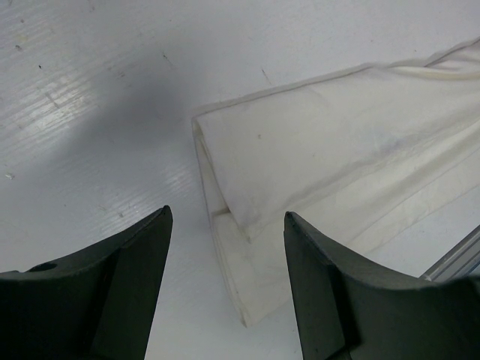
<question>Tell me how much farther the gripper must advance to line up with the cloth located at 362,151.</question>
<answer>5.7 in</answer>
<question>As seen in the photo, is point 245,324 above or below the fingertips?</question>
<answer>below</answer>
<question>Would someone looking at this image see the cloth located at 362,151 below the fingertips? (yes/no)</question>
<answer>no</answer>
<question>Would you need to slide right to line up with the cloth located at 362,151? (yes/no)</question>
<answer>yes</answer>
